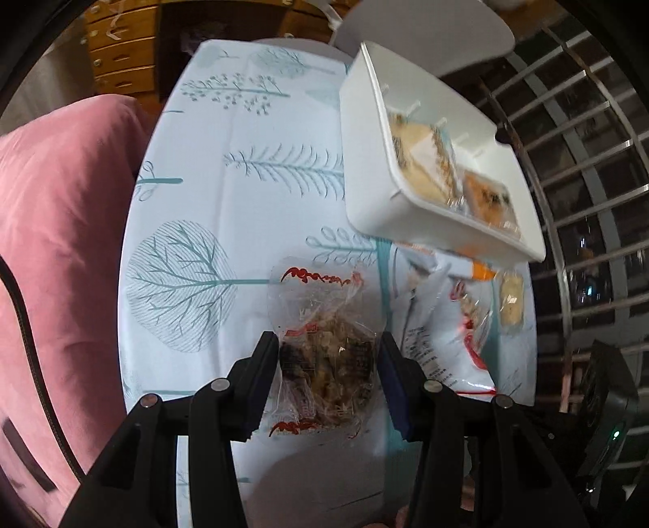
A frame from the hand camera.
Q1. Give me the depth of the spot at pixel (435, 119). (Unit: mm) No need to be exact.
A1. 338

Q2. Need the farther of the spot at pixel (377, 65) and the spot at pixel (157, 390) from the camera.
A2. spot at pixel (377, 65)

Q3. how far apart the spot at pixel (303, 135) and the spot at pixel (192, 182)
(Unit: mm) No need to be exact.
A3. 133

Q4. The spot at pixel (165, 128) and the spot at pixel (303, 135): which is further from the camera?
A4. spot at pixel (303, 135)

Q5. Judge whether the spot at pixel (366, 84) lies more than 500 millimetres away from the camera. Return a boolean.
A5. False

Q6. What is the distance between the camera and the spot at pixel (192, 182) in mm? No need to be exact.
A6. 189

